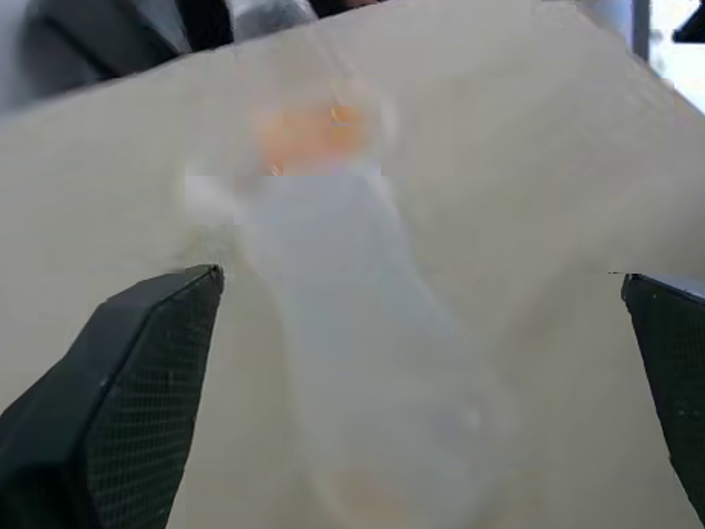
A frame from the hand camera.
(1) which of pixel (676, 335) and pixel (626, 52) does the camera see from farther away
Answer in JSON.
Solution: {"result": "pixel (626, 52)"}
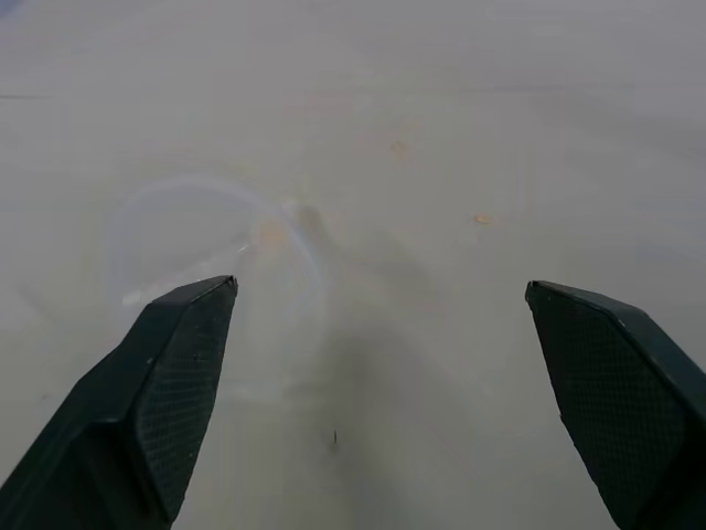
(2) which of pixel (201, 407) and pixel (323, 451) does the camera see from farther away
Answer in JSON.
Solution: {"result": "pixel (323, 451)"}
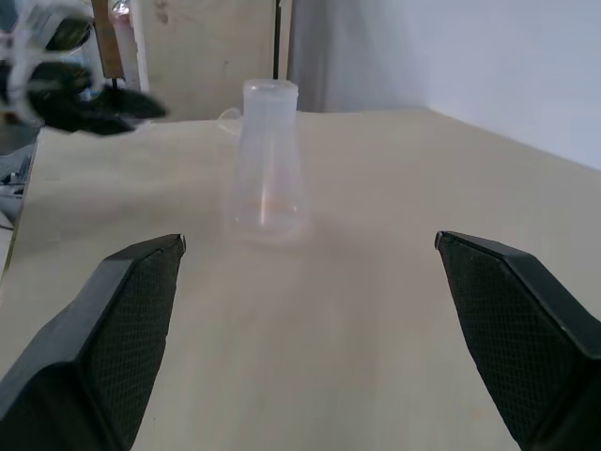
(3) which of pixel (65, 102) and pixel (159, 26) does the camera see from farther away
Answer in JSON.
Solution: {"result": "pixel (159, 26)"}
